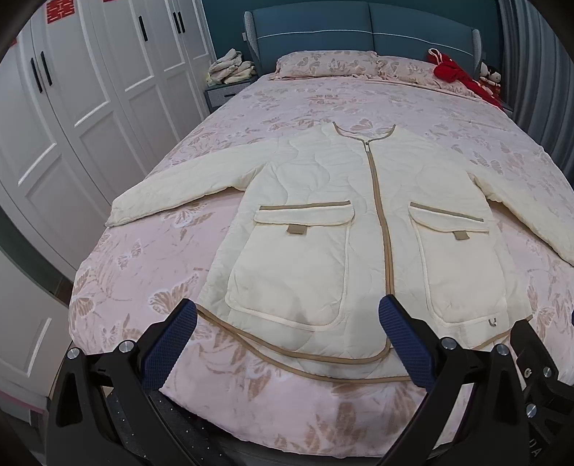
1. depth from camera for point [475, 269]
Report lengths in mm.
235 mm
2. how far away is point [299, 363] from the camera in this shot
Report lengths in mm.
225 mm
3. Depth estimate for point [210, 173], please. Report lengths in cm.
46.8 cm
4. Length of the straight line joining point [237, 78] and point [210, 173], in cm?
149.4 cm
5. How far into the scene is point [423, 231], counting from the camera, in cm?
30.0 cm
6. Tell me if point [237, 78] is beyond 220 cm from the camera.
no
